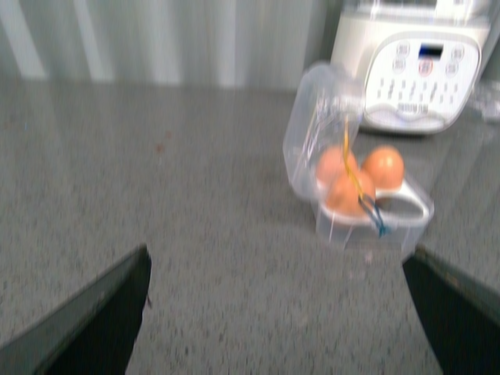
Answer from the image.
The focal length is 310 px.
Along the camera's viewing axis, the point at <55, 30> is 67.1 cm out.
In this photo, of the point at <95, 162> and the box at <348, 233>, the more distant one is the point at <95, 162>.
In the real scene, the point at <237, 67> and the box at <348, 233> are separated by 56.0 cm, point to point.
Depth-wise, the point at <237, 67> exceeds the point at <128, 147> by 28.0 cm.
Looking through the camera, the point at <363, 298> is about 23.1 cm away.
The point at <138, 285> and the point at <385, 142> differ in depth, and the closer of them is the point at <138, 285>.
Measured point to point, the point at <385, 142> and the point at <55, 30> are 71.5 cm apart.
